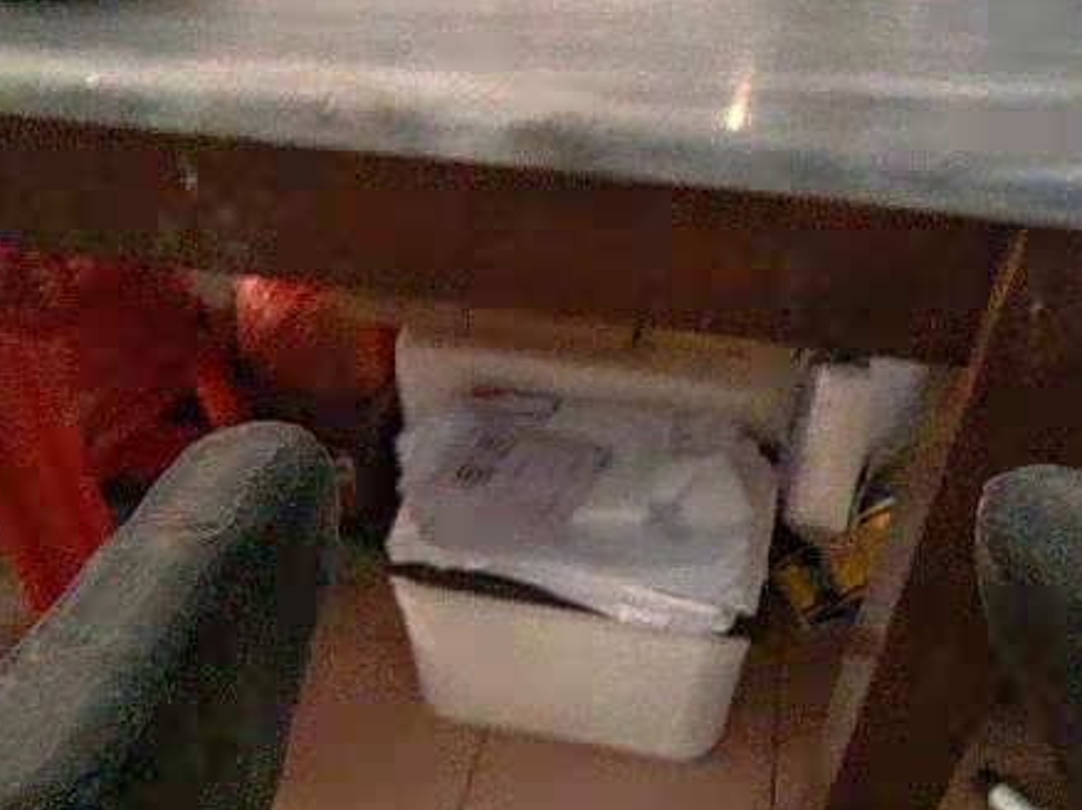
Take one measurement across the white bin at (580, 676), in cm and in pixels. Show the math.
True span ≈ 29.7 cm
Endpoints: (414, 646), (730, 703)
Span in pixels = √((730 - 414)² + (703 - 646)²) = 321 px
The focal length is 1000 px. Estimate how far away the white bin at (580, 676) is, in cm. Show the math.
Distance from the camera = focal length × true span / span in pixels = 1000 × 29.7 / 321 = 92.5 cm
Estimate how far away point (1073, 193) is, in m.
0.31
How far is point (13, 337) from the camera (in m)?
0.67
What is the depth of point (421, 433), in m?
0.94
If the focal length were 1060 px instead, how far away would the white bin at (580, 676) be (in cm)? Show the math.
Distance from the camera = focal length × true span / span in pixels = 1060 × 29.7 / 321 = 98.1 cm
